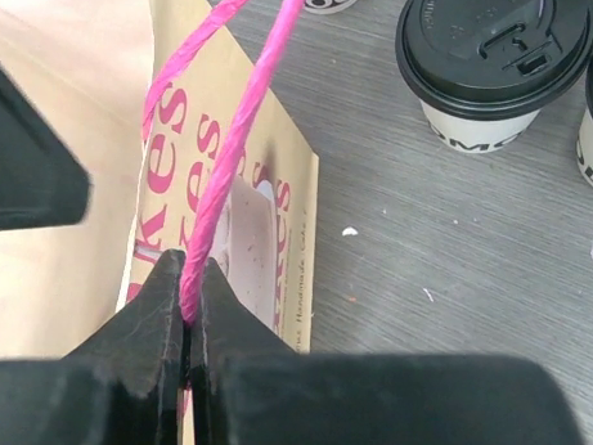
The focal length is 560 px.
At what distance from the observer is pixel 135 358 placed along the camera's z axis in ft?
0.26

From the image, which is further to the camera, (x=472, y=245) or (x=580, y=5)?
(x=472, y=245)

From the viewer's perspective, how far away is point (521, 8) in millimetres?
285

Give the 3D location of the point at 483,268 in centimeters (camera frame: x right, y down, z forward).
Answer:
(11.5, 2.8, 37.8)

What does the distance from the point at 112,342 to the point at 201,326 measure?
1.6cm

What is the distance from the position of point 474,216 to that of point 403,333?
8.9 cm

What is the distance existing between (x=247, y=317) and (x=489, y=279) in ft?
1.00

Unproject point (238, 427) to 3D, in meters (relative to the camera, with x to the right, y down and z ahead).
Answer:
(-0.004, 0.012, 0.033)

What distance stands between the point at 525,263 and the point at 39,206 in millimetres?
321

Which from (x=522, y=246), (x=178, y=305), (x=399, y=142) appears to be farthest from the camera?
(x=399, y=142)

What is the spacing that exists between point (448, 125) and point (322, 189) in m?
0.11

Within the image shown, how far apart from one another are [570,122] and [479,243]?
3.76 inches

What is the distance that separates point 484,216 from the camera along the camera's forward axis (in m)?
0.38

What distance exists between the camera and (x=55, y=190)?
124 millimetres

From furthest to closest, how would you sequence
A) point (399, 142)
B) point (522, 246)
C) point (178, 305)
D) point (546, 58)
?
point (399, 142), point (522, 246), point (546, 58), point (178, 305)

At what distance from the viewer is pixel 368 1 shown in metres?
0.43

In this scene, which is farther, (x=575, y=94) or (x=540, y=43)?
(x=575, y=94)

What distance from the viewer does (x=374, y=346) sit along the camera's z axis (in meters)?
0.38

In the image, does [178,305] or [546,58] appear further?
[546,58]

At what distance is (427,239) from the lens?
0.39 meters

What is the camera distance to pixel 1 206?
0.11 m

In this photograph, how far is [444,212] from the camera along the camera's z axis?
1.277 ft

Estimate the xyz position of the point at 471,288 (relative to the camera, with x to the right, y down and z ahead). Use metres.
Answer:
(0.108, 0.041, 0.376)
